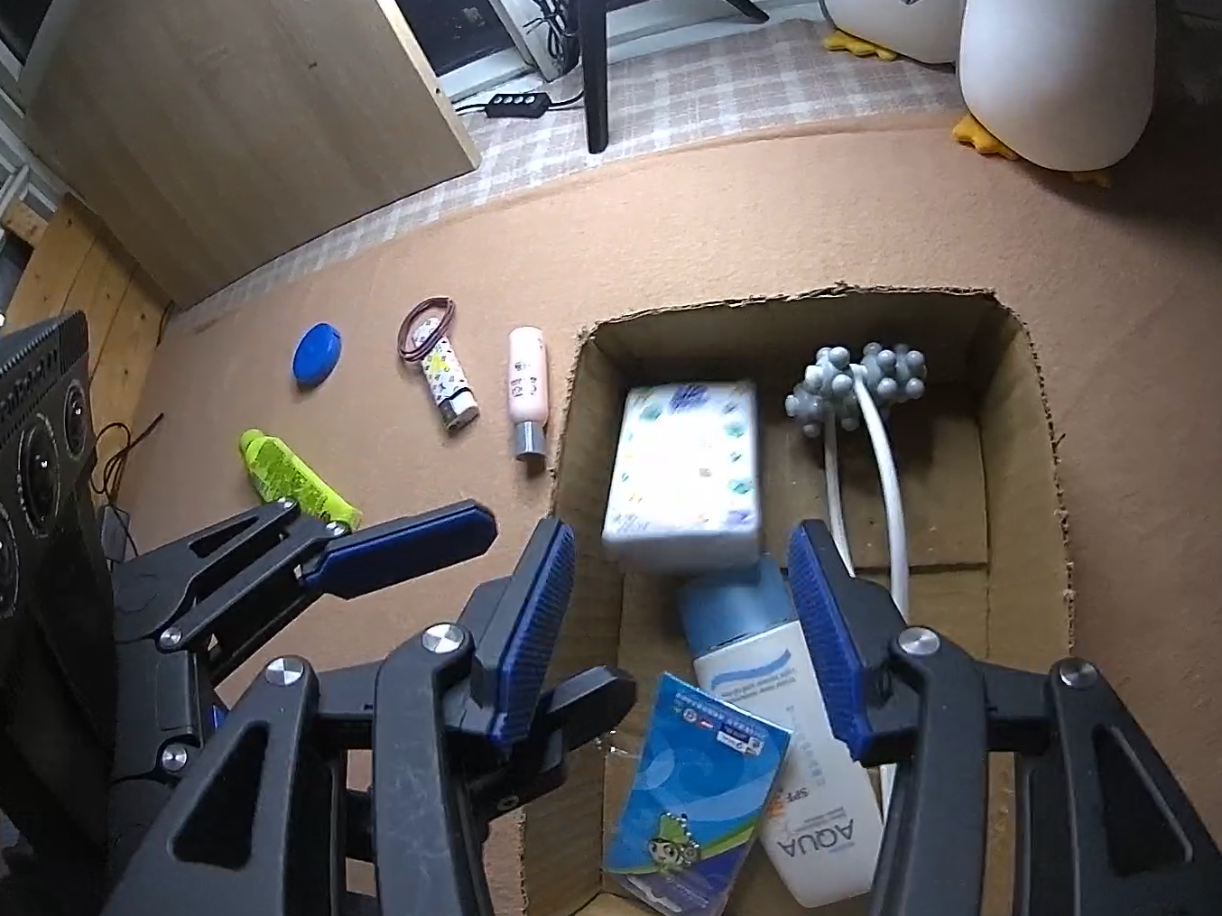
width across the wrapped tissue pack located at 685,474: 5.7 cm
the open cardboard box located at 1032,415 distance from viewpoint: 16.0 cm
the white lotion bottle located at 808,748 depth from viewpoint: 15.6 cm
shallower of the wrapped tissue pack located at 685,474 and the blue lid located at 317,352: the wrapped tissue pack
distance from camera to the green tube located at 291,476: 31.2 cm
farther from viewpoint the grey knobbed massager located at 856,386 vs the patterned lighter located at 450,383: the patterned lighter
